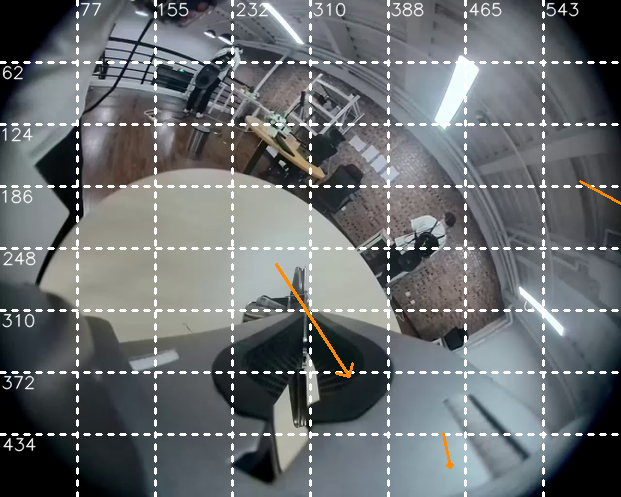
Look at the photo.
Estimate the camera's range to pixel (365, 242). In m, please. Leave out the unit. 2.4
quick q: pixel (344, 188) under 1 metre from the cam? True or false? false
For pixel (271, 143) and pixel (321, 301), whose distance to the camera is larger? pixel (271, 143)
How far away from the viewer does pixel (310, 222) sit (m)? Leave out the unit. 0.5
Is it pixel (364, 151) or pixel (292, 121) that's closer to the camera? pixel (364, 151)
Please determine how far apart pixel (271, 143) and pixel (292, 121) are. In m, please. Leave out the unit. 2.4
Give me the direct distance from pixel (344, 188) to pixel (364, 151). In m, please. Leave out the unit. 0.8
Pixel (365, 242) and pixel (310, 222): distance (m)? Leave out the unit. 2.1
